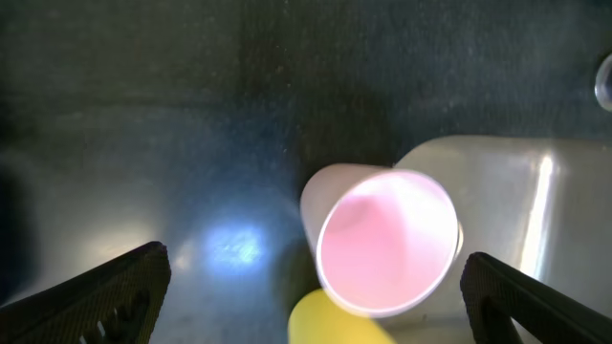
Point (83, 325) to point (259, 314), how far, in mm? I get 183 mm.
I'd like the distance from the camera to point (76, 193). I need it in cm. 18.4 cm from the camera.
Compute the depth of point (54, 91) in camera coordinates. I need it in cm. About 17.2 cm.
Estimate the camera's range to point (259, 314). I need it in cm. The camera is 23.1 cm from point (259, 314).
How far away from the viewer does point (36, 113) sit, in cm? Roughly 17.1 cm.
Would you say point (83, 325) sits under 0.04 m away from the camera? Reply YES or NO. NO
